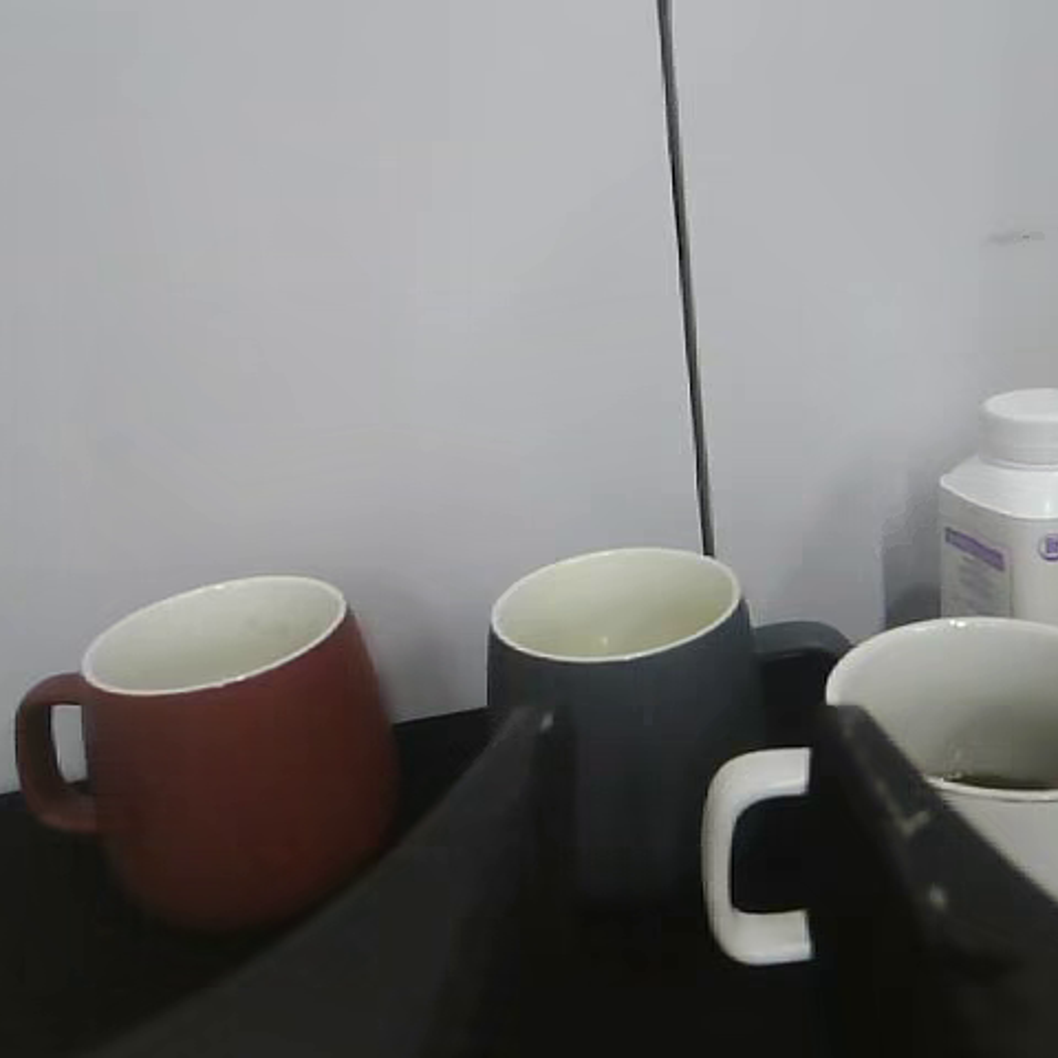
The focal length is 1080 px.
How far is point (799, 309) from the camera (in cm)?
42.4
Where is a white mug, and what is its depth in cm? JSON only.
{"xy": [1006, 706], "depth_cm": 26.3}
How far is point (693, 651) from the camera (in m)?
0.306
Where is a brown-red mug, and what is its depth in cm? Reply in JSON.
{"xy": [236, 732], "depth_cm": 31.4}
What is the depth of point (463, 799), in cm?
9.4
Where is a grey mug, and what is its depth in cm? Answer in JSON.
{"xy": [653, 728], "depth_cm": 30.3}
